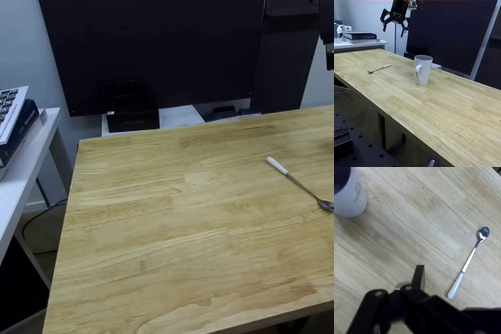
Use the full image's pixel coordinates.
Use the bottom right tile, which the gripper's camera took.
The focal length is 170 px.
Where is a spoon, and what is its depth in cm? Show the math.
Pixel: (468, 261)
Endpoints: (446, 297), (487, 227)
Apparent span = sqrt((487 - 446)^2 + (297 - 227)^2) = 81 px
Physical span: about 17.9 cm
Distance = focal length * physical span / apparent span = 170 * 17.9 / 81 = 37.6 cm
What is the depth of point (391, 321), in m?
0.113
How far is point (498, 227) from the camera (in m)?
0.392
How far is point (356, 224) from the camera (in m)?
0.329
